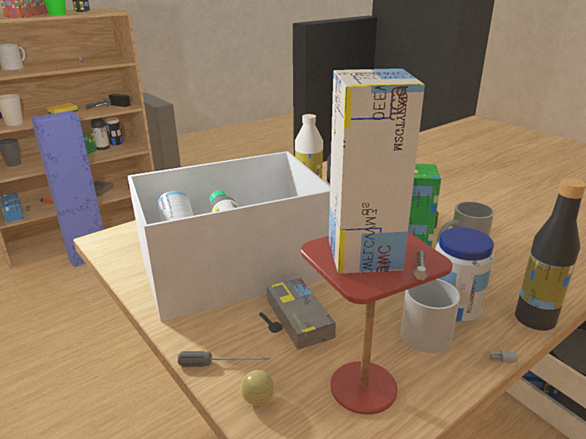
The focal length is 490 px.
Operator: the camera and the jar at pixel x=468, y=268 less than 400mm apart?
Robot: no
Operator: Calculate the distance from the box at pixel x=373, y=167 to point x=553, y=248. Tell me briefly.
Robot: I get 372mm.
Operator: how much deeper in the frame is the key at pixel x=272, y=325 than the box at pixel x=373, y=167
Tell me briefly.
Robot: Around 293mm, I think.
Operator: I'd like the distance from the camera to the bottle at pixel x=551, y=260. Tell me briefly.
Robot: I'd say 684mm.
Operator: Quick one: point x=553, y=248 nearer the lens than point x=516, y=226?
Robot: yes
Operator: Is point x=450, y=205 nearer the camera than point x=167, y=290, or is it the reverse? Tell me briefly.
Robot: Point x=167, y=290 sits closer.
